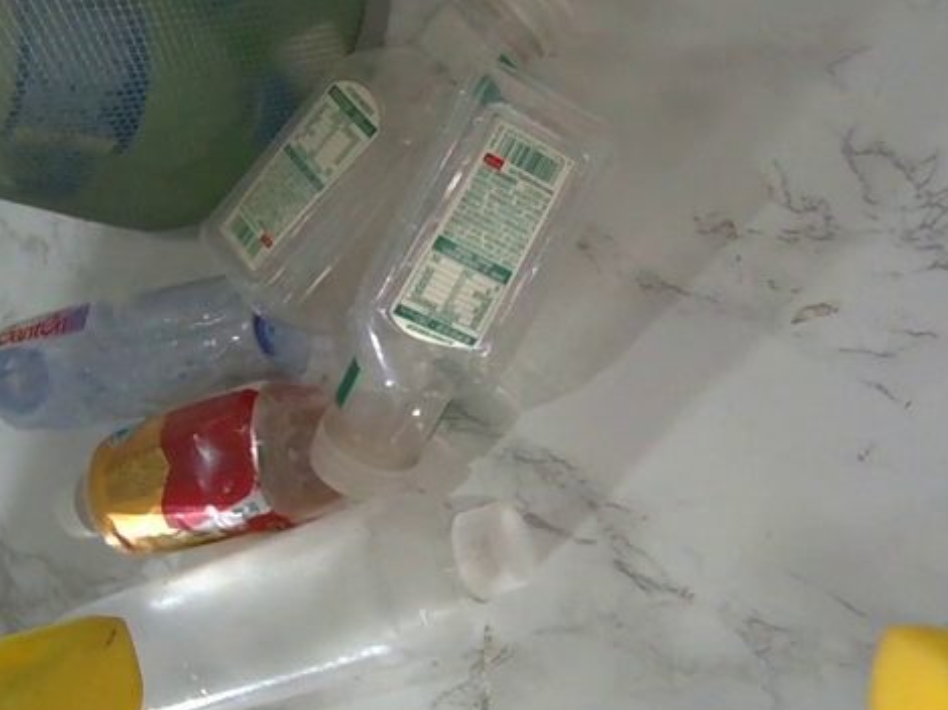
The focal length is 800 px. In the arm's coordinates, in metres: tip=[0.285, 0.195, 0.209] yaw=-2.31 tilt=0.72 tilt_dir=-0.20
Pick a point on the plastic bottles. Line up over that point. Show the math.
Plastic bottles: pixel (460, 253)
Where the gripper would land: (744, 554)
Offset right in the picture ~ -0.071 m
Offset up in the picture ~ 0.095 m
Picture right, in the arm's axes = (cos(yaw), sin(yaw)) = (cos(-2.31), sin(-2.31)) = (-0.674, -0.739)
Picture up, in the arm's axes = (-sin(yaw), cos(yaw)) = (0.739, -0.674)
Move = offset right * picture right + offset up * picture up = -0.071 * (-0.674, -0.739) + 0.095 * (0.739, -0.674) = (0.118, -0.012) m
Target = tip + move = (0.285, 0.195) + (0.118, -0.012) = (0.403, 0.183) m
Length of the move = sqrt(0.118**2 + (-0.012)**2) = 0.119 m
Lined up already (within 0.02 m)? 0.119 >= 0.02, so no
